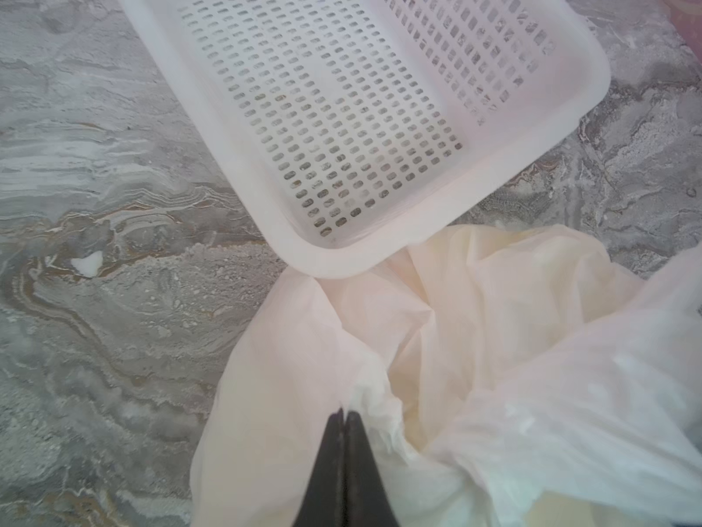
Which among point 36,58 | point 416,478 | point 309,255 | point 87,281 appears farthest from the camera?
point 36,58

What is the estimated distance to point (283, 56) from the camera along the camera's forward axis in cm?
28.2

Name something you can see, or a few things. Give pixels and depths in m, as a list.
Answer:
- basket [339,260]: 0.146 m

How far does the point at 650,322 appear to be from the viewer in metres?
0.093

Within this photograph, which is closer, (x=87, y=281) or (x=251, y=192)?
(x=251, y=192)

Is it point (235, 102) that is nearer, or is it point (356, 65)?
point (235, 102)

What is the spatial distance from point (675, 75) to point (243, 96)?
1.734 feet

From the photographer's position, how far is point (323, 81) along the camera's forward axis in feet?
0.928

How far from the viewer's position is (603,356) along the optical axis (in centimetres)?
9.0

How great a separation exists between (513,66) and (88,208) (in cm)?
36.1

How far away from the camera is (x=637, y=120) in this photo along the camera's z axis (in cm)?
35.0

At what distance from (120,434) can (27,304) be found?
11.1 cm

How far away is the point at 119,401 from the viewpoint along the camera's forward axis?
205mm

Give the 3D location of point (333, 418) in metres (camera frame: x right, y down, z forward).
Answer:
(-0.006, 0.045, 0.092)

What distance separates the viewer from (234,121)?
0.259 metres

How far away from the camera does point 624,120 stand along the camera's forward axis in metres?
0.347

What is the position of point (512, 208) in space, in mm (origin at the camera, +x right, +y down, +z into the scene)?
(159, -51, 294)

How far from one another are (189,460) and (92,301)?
12.9 centimetres
